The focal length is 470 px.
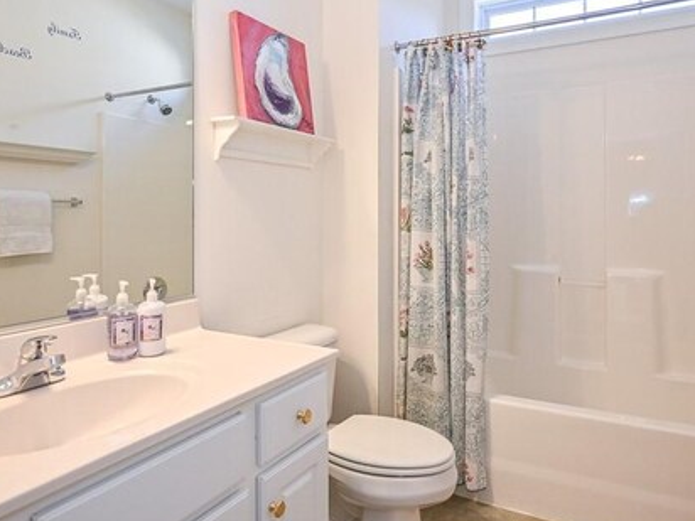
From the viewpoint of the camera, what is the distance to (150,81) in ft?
4.50

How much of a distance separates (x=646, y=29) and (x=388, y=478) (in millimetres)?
2286

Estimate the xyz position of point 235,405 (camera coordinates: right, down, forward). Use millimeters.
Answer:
(-221, 285, 979)

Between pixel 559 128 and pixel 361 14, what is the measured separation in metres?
1.18

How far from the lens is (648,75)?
6.97 feet

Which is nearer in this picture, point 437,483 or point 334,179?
point 437,483

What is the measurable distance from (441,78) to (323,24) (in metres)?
0.60

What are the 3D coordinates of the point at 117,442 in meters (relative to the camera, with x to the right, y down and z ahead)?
(-0.36, 0.28, 0.78)

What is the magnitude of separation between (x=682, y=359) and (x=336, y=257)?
1.70m

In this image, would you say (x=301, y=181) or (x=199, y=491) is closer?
(x=199, y=491)

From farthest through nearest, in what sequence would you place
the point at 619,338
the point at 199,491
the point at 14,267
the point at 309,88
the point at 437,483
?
the point at 619,338
the point at 309,88
the point at 437,483
the point at 14,267
the point at 199,491

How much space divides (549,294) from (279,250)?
1.46 metres

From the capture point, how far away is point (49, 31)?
1128 mm

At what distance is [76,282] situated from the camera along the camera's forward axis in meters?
1.23

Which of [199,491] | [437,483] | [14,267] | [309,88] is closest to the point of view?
[199,491]

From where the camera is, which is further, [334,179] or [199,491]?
[334,179]

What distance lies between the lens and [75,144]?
1.21m

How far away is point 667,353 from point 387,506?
1.60 meters

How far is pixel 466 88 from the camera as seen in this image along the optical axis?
1901 millimetres

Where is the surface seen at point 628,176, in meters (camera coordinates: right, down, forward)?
(1.39, -0.42, 2.21)

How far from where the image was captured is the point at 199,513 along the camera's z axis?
929mm

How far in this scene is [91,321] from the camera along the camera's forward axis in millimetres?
1240

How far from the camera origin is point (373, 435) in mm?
1669
